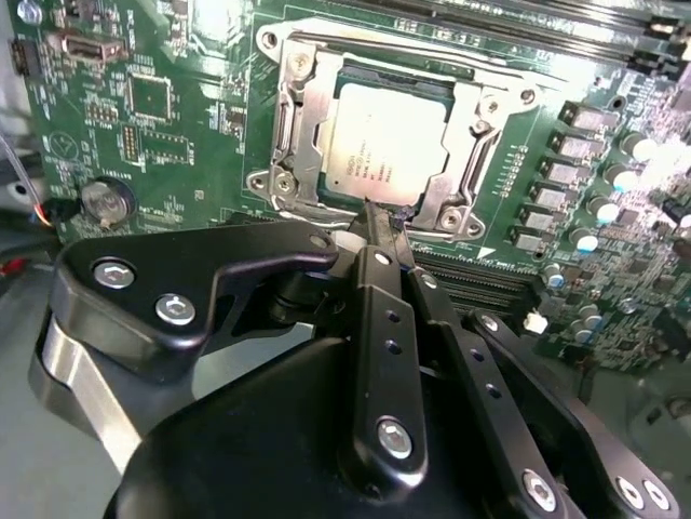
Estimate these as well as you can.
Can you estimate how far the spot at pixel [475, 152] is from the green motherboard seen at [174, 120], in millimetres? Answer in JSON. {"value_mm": 118}
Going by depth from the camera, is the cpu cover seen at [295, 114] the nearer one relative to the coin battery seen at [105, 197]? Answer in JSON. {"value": true}
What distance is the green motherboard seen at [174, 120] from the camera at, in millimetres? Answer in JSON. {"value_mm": 170}
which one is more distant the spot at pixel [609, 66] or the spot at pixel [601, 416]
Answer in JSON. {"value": "spot at pixel [601, 416]"}
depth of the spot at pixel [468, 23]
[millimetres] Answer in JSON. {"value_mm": 140}
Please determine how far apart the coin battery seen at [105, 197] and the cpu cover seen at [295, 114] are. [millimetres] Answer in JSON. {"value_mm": 94}
